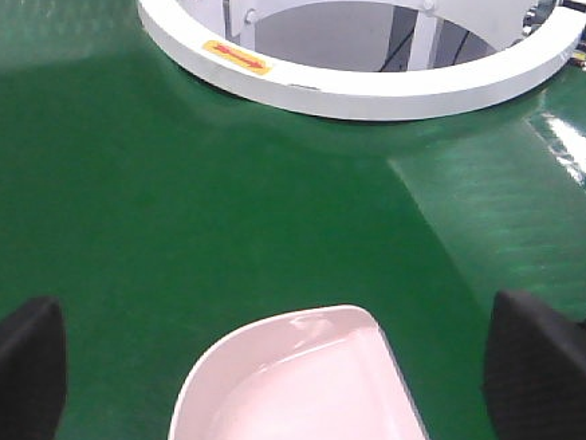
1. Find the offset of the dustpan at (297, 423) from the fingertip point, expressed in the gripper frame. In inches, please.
0.6 to the right, 9.6 down and 9.6 forward
